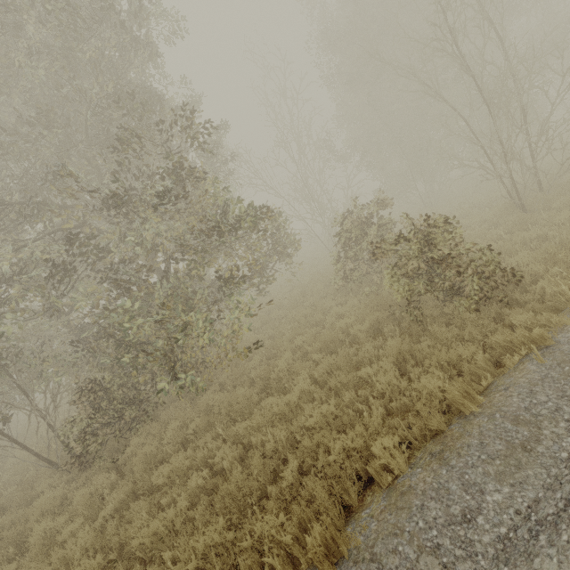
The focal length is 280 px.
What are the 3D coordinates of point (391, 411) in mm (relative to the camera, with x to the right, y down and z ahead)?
(1888, 2251, 5055)

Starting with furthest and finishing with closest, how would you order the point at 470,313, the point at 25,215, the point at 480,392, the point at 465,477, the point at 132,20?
the point at 132,20
the point at 25,215
the point at 470,313
the point at 480,392
the point at 465,477

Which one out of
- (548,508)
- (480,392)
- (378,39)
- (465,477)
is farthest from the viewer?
(378,39)

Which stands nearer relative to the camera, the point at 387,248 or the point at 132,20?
the point at 387,248

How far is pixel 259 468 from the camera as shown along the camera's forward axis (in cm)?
473

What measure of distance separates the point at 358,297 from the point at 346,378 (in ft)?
14.7

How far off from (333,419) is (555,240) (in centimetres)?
724

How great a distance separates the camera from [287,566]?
3.26m

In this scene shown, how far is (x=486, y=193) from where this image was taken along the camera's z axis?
1477cm

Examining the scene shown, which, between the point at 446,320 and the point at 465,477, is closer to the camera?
the point at 465,477

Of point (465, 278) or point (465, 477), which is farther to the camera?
point (465, 278)

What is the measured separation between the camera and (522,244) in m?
7.98

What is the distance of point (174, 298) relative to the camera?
24.0ft

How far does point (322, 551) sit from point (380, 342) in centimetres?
454

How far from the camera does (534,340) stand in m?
4.32

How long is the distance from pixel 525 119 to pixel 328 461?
12849mm

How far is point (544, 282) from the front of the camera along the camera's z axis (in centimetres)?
563

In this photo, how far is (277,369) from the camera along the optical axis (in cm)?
741

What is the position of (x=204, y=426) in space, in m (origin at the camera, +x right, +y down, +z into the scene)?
(-1.91, 3.35, 6.76)

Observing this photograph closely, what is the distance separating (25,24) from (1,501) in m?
12.4

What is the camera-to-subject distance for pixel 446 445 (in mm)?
3559

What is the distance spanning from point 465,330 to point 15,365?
11390 mm

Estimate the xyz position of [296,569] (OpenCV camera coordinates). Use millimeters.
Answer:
(129, 3298, 3303)
